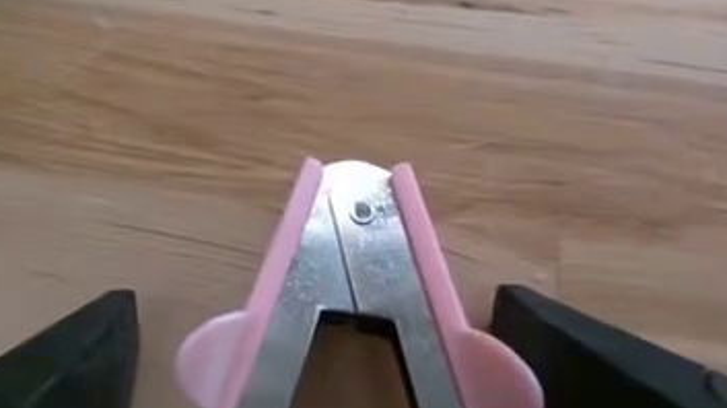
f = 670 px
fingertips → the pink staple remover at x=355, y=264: 15 mm
